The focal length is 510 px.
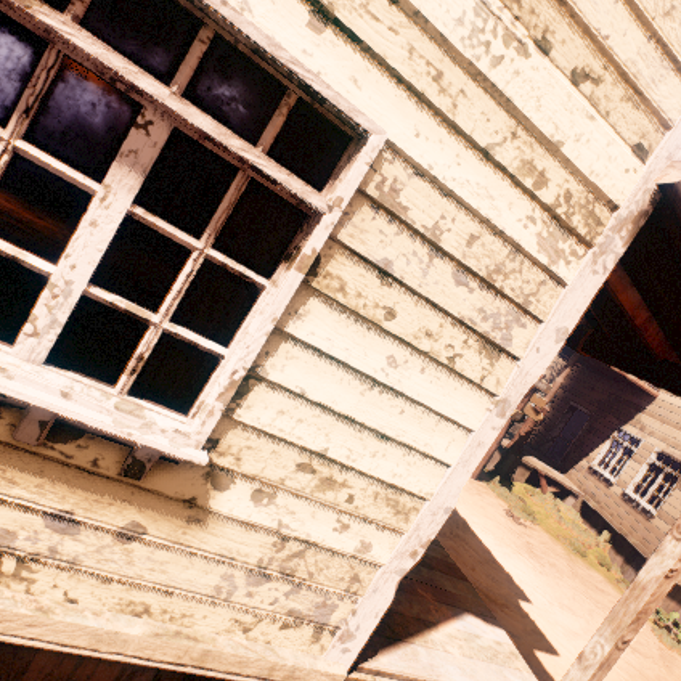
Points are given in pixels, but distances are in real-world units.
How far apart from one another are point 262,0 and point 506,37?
96 cm

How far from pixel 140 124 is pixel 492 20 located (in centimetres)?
138

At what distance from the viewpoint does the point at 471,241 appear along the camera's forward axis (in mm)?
2251

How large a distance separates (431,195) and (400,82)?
0.44m

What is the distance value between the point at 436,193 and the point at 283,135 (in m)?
0.66

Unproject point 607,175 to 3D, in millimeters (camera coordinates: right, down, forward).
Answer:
(1249, -764, 2341)

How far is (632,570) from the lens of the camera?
12.4 metres

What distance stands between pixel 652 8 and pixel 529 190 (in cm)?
91

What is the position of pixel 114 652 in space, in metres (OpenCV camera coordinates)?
(-0.96, 1.34, 2.24)

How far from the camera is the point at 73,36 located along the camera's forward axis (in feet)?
5.30

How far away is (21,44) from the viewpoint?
1.75m

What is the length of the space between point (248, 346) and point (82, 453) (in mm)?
759

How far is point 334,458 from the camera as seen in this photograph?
2373 millimetres

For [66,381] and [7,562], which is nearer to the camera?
[66,381]

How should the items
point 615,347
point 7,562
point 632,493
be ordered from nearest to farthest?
1. point 7,562
2. point 615,347
3. point 632,493

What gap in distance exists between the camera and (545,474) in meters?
15.5

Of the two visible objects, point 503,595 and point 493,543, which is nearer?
point 503,595

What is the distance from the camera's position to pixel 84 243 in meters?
1.86

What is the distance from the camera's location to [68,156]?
33.9 feet

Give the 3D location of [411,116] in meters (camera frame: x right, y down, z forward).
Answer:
(0.29, -0.88, 2.02)

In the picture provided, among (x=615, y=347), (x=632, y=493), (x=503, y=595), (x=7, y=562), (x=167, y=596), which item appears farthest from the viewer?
(x=632, y=493)

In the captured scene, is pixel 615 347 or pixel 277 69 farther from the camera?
pixel 615 347

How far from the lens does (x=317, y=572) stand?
2551 millimetres
